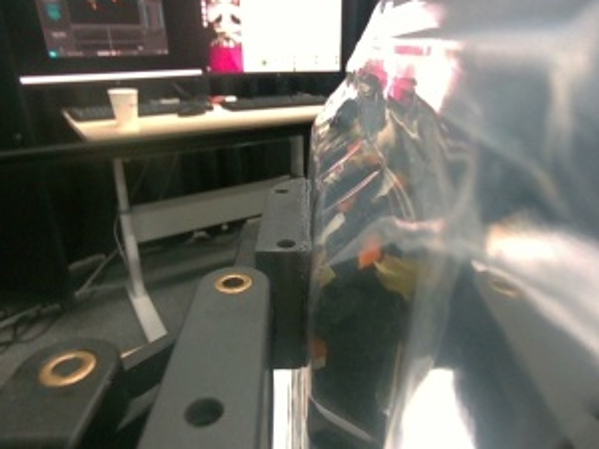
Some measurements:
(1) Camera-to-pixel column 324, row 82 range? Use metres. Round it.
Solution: About 2.0m
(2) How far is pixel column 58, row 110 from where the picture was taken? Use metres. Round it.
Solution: About 1.5m
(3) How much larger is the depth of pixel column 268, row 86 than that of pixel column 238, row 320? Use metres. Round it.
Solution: About 1.8m
